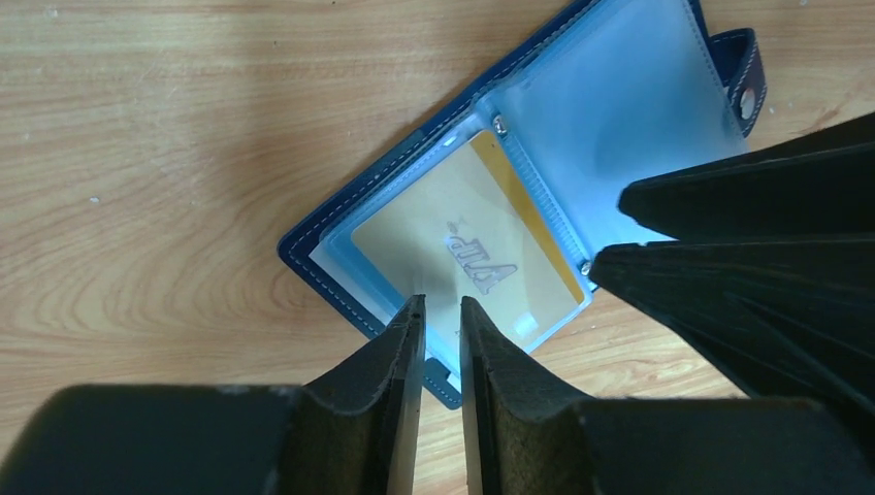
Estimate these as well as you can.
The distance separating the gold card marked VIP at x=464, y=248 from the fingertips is 0.8in.
